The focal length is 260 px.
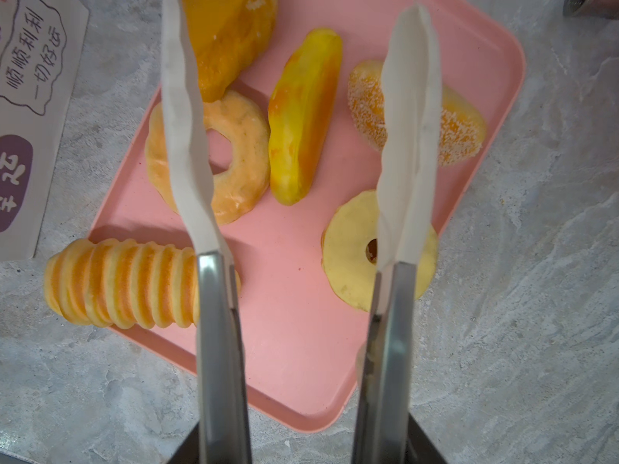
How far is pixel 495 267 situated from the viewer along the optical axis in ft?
0.835

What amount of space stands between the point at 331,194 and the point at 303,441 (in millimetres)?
225

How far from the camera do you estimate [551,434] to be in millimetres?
259

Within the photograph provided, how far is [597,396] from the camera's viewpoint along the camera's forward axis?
262mm

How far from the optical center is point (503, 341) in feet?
0.839

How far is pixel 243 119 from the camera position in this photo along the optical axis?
8.29 inches

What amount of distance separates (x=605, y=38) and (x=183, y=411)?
1.670 ft

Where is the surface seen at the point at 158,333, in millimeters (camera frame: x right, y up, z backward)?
(-140, -89, -234)

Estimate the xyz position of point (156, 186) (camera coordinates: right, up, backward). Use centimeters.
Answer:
(-12.4, 3.4, -21.1)

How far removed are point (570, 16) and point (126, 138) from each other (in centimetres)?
41.2

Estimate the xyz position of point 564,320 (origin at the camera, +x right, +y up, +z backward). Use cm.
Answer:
(25.3, -8.2, -25.9)

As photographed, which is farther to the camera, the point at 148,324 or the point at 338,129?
the point at 338,129

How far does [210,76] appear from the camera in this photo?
0.600 ft

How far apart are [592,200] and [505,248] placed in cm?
9.4

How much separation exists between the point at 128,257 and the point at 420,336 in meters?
0.265

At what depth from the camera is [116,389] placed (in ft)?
0.772

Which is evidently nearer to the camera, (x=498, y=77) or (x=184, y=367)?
(x=184, y=367)

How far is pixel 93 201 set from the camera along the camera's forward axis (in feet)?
0.766

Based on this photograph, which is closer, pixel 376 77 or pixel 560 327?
pixel 376 77

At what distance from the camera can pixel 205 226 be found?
6.9 cm

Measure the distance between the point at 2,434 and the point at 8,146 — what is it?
0.254 m

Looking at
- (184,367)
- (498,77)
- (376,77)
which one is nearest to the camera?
(376,77)

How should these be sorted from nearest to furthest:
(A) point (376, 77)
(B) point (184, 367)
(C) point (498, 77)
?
1. (A) point (376, 77)
2. (B) point (184, 367)
3. (C) point (498, 77)
